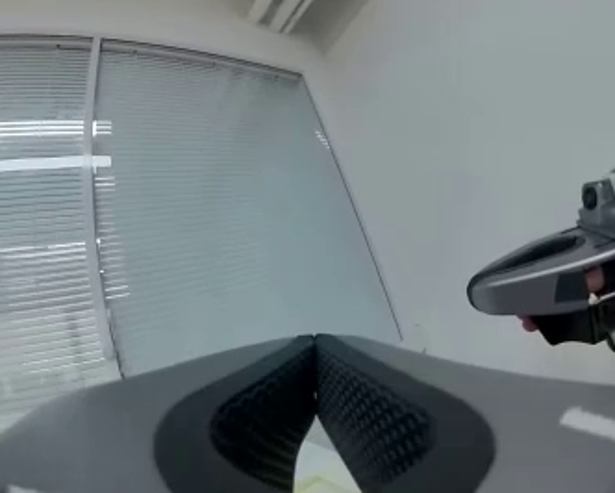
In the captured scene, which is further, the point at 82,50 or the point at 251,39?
the point at 251,39

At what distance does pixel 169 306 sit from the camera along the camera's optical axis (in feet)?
2.591

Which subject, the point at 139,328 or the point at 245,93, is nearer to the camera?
the point at 139,328

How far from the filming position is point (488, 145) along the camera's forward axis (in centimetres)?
93.4

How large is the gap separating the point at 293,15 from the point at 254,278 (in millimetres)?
1560

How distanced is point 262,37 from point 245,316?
1.473 meters

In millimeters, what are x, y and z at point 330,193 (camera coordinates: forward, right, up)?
(1292, 109, 248)

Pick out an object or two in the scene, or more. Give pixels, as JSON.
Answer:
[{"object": "blind-covered glass wall", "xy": [8, 251]}]

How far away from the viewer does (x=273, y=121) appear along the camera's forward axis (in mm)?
1222

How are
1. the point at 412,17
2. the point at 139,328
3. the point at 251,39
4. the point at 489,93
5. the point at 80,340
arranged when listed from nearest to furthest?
1. the point at 80,340
2. the point at 139,328
3. the point at 489,93
4. the point at 412,17
5. the point at 251,39

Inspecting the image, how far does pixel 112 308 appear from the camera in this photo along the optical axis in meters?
0.694

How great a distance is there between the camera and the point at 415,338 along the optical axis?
1.221m

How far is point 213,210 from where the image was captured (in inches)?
37.37

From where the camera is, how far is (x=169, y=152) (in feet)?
2.960

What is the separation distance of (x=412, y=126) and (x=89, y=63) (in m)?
1.385

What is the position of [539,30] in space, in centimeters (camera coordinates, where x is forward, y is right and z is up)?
(68.0, 90.8, 81.1)

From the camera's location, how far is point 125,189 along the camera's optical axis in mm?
790

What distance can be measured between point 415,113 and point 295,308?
101.1 centimetres
